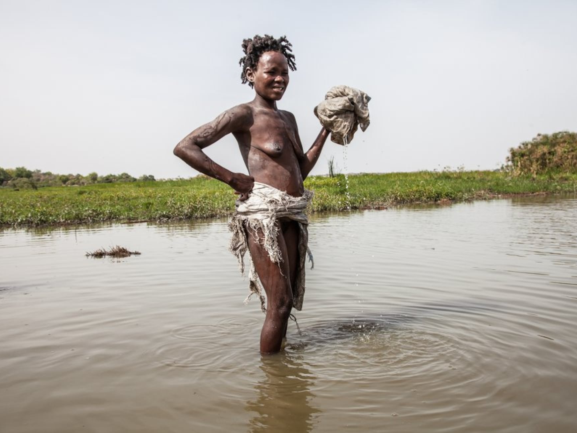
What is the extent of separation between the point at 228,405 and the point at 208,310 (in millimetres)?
2237

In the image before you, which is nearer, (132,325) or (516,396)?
(516,396)

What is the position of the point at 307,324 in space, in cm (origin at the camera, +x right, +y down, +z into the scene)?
(15, 90, 455)

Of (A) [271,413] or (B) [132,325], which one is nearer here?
(A) [271,413]

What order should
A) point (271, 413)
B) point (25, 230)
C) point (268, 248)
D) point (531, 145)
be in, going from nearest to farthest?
point (271, 413) → point (268, 248) → point (25, 230) → point (531, 145)

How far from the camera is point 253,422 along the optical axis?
272 centimetres

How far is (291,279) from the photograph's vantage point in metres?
3.83

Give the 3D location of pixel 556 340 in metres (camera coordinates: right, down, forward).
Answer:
(1.86, 0.86, 3.83)

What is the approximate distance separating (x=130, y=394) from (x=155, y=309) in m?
2.10

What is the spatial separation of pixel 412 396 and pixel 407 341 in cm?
98

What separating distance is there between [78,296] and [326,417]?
3990 millimetres

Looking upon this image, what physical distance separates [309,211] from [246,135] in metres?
13.1

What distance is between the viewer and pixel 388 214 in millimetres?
15019

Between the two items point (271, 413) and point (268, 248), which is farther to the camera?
point (268, 248)

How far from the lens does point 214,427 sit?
2.67 m

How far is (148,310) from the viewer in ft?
16.9

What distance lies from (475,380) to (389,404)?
61 cm

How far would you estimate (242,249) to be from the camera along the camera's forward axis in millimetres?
3720

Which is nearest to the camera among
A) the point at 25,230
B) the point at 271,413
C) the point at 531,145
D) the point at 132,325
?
the point at 271,413

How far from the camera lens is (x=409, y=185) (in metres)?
23.0

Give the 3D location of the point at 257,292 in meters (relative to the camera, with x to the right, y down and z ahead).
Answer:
(-0.21, 0.53, 3.78)

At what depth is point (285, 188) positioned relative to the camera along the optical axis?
359 centimetres

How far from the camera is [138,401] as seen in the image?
9.88 ft
